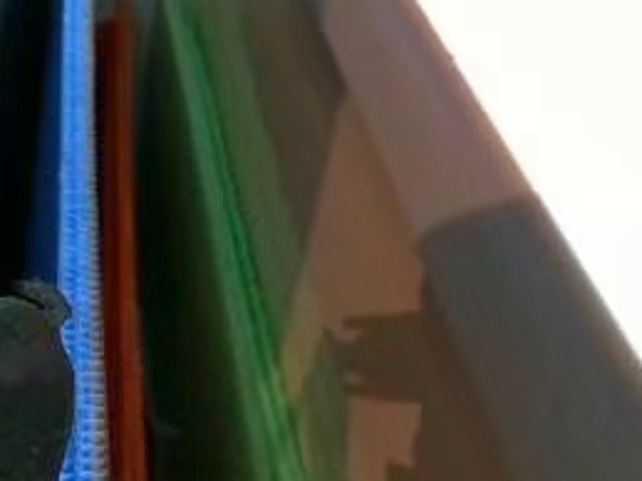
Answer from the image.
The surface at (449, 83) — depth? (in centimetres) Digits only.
18.5
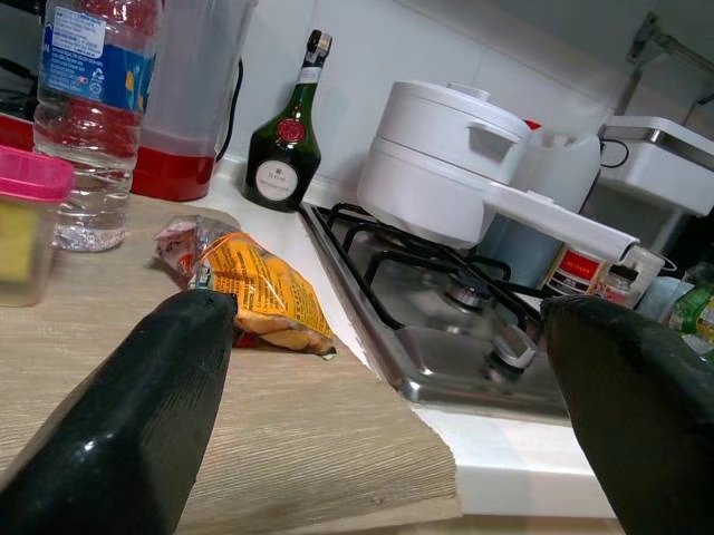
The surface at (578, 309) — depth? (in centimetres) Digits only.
8.7
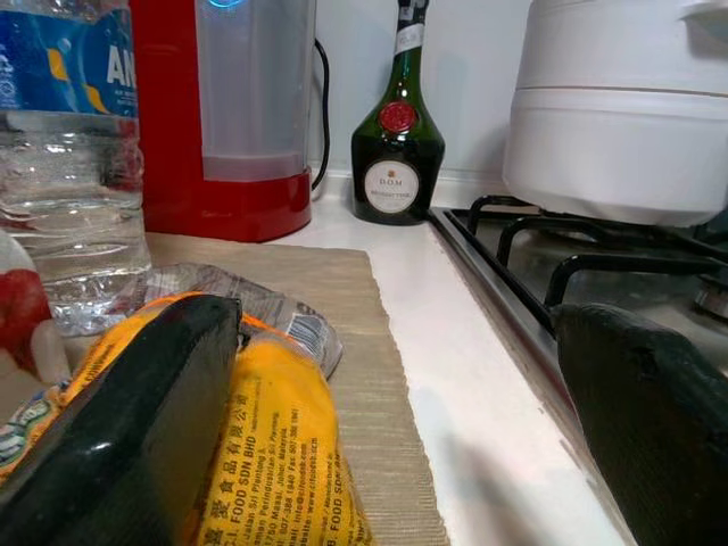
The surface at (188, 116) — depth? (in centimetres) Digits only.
35.7
